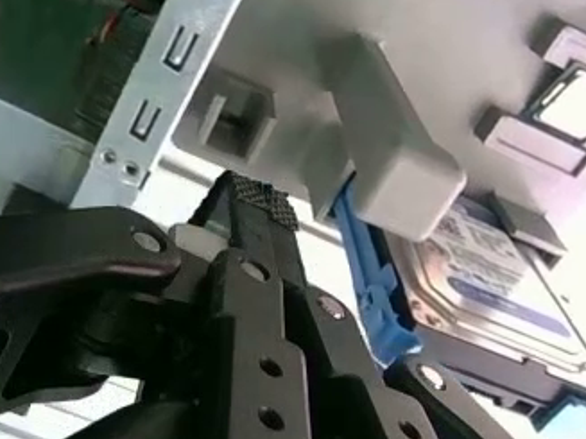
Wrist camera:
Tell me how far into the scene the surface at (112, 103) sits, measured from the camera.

approx. 23.4cm

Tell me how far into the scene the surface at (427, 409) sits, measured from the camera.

approx. 11.4cm

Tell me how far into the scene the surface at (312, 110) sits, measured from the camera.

approx. 36.9cm

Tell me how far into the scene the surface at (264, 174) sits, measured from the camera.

approx. 38.5cm

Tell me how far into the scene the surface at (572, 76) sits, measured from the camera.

approx. 35.8cm

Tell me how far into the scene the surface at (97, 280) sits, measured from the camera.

approx. 9.7cm

